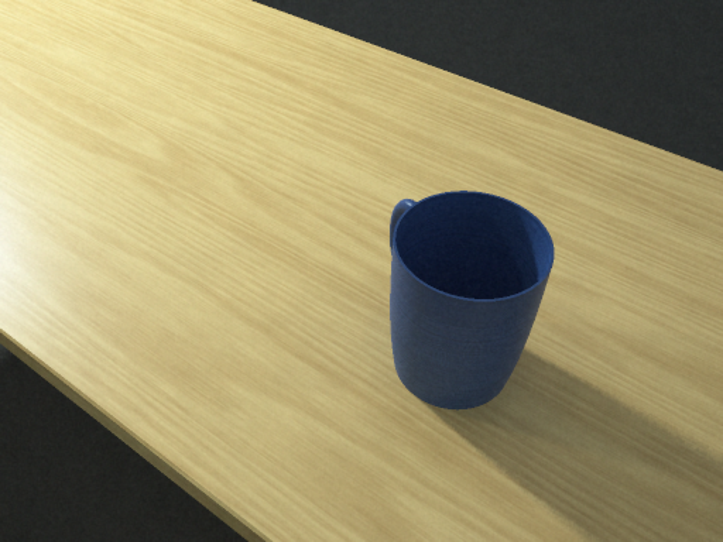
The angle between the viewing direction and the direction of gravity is 44 degrees.
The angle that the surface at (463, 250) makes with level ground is 88 degrees.
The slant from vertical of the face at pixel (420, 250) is 1 degree.
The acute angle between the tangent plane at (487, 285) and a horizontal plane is 86 degrees.
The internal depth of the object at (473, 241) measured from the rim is 4.5 in.
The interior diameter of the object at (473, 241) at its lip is 3.7 in.
